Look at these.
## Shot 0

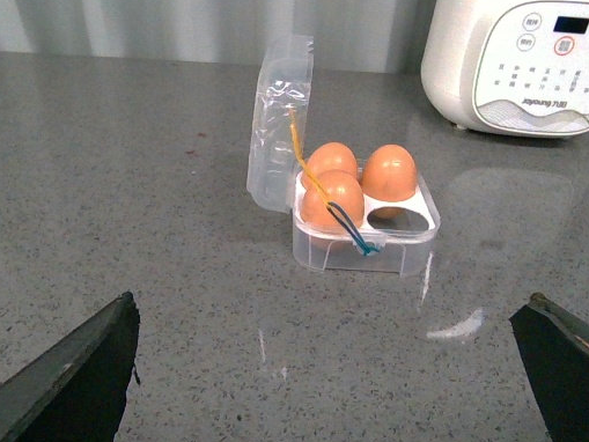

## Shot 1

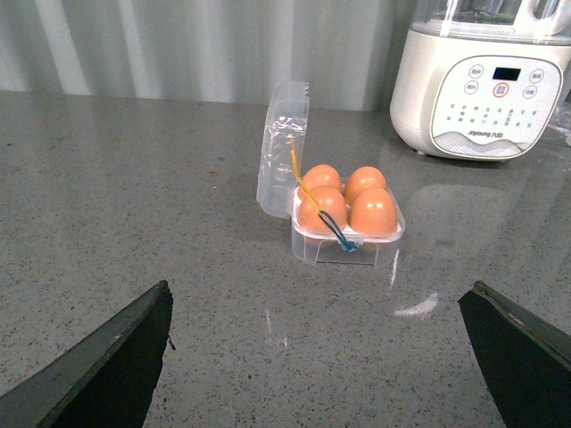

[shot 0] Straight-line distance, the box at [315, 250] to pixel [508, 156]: 29.7 cm.
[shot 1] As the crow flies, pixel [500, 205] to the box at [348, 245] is 24.7 cm.
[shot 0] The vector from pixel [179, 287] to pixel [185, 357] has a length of 5.8 cm.
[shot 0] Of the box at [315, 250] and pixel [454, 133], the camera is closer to the box at [315, 250].
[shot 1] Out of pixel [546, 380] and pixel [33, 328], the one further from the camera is pixel [33, 328].
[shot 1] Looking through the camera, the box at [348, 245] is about 29.5 cm away.
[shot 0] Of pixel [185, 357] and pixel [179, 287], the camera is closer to pixel [185, 357].
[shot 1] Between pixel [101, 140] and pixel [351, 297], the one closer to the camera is pixel [351, 297].
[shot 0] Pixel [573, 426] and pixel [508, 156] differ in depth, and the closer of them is pixel [573, 426].
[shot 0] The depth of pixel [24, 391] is 6.9 cm.
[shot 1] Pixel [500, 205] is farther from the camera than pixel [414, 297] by 13.8 cm.
